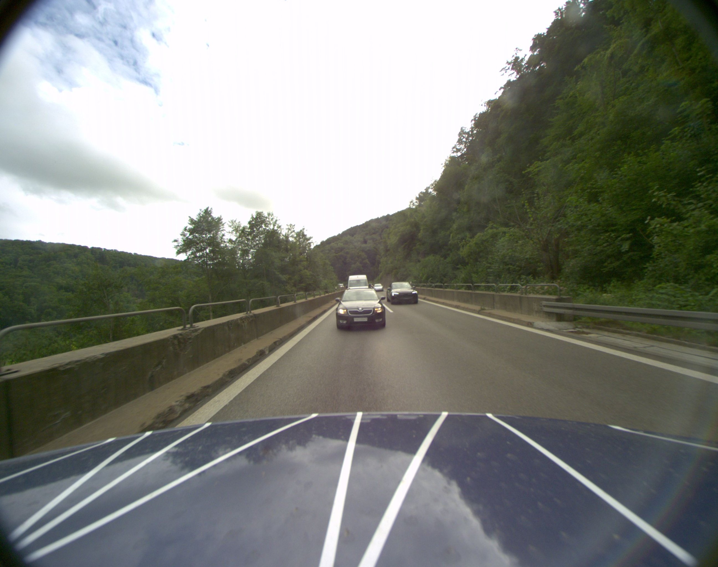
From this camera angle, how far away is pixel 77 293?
3859 centimetres

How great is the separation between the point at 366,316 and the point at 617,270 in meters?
9.78

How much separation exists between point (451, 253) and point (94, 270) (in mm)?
57074

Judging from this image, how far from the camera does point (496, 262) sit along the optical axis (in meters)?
16.5

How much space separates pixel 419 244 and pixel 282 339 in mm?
49653

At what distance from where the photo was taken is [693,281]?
746 centimetres

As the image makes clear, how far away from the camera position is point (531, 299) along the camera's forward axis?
9142mm

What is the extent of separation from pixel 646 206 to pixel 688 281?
10.5 feet

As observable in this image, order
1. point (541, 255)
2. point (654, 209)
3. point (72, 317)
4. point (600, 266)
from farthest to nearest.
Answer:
1. point (72, 317)
2. point (541, 255)
3. point (600, 266)
4. point (654, 209)

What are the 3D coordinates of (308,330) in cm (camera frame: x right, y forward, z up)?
(-200, 964, -170)

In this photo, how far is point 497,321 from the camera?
974cm

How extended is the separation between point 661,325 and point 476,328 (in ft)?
13.5

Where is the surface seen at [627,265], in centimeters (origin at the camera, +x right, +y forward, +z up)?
(1000, 942, 79)

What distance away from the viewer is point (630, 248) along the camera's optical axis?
8.74 metres

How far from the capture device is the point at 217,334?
17.1 feet

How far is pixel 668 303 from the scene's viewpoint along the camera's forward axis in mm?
6291

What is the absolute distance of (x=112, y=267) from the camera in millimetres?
41924

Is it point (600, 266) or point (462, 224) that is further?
point (462, 224)

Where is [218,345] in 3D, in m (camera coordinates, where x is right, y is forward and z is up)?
(-2.94, 5.22, -1.23)

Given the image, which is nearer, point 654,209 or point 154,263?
point 654,209

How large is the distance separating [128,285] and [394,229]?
5585cm

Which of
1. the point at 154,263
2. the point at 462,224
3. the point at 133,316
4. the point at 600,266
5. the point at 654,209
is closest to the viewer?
the point at 654,209
